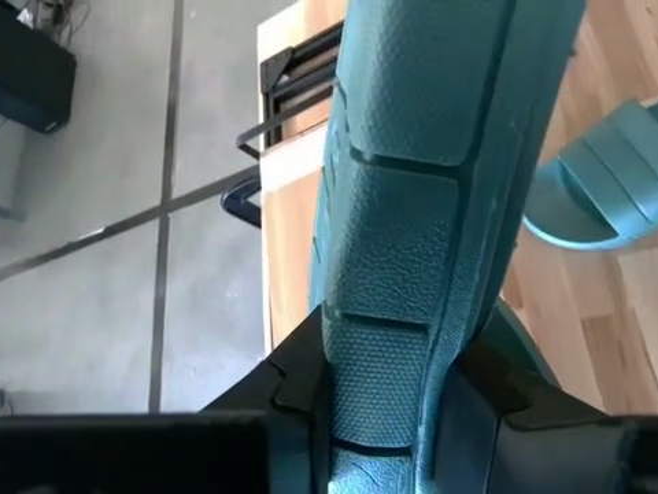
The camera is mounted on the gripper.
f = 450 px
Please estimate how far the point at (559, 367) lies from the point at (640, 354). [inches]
2.5
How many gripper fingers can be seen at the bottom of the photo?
Two
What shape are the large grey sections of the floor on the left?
They look rectangular, with straight dark lines between them.
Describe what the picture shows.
A black gripper holds a teal slide sandal with its textured sole in view, while a matching sandal rests on a wooden surface to the right and a grey floor is visible to the left.
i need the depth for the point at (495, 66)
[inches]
2.4
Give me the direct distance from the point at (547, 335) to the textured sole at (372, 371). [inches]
15.3
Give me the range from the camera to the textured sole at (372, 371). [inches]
3.1
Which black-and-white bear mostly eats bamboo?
The giant panda
